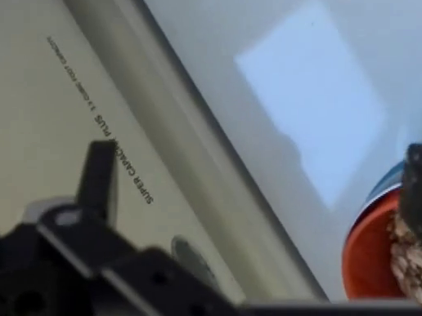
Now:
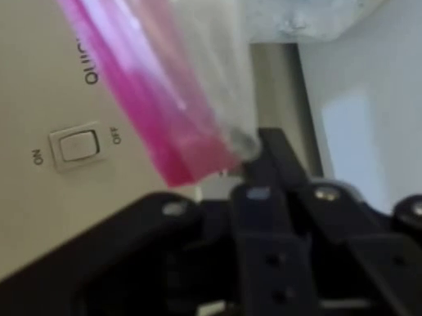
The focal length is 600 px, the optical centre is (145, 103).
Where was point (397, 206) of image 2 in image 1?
on the gripper
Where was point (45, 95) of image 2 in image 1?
out of view
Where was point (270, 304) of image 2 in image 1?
on the gripper
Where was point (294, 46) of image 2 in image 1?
out of view
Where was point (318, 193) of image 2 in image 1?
on the gripper
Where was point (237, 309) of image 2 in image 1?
on the gripper
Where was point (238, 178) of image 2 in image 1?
on the gripper
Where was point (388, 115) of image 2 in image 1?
out of view
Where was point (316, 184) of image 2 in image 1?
on the gripper
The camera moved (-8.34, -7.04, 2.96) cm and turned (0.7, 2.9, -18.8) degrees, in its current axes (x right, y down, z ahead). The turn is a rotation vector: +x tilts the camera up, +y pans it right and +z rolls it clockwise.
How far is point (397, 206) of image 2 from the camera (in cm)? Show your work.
Same point in image 1: it moves with the camera, so can't triangulate
Depth ≈ 12.3 cm
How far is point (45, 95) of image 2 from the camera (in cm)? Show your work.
Same point in image 1: out of view, so can't triangulate
Depth ≈ 23.4 cm
